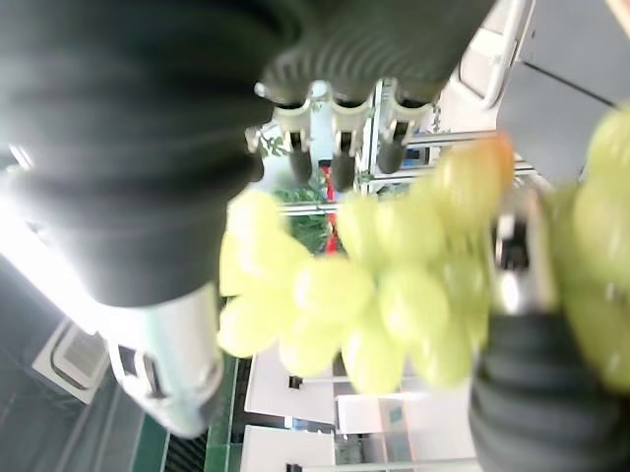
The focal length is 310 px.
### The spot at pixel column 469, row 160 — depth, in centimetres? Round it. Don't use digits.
Twelve centimetres.

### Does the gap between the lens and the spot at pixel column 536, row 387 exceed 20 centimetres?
Nope.

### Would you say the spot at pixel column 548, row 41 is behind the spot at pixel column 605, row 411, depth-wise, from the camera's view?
Yep.

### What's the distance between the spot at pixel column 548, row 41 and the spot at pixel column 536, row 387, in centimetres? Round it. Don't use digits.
Seventy centimetres.

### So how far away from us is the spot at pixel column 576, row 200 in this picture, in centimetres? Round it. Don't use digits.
Eleven centimetres.

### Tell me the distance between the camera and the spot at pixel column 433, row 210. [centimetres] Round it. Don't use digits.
Thirteen centimetres.

